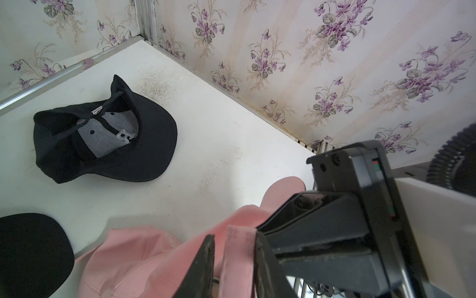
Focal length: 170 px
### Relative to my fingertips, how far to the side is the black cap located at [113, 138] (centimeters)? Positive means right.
-27.0

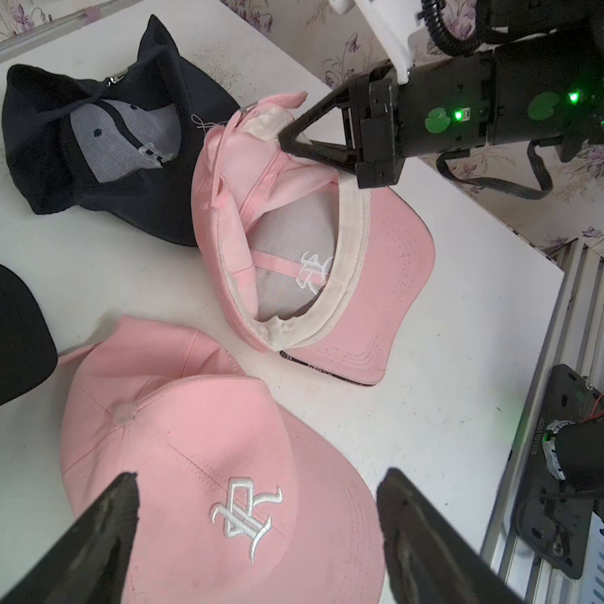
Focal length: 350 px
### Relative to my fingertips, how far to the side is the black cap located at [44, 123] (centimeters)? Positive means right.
-18.7

